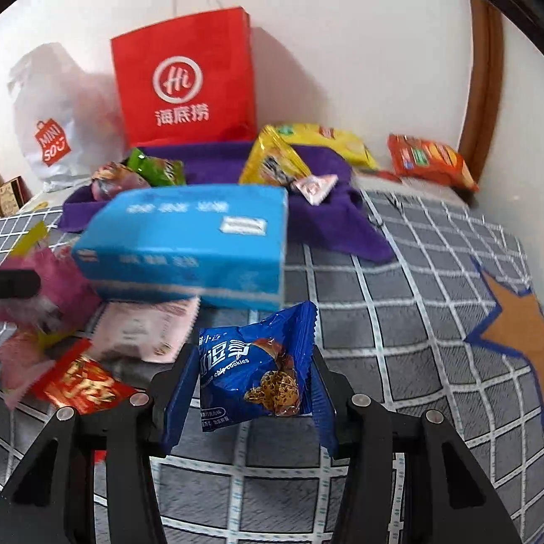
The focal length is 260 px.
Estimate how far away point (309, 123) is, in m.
0.423
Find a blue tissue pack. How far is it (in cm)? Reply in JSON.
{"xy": [214, 242], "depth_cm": 14.5}
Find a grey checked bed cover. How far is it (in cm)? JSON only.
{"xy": [392, 325], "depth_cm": 16.2}
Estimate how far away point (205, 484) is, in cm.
9.8
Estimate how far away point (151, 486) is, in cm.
4.8
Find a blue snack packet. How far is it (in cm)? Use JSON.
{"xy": [255, 367], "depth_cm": 10.4}
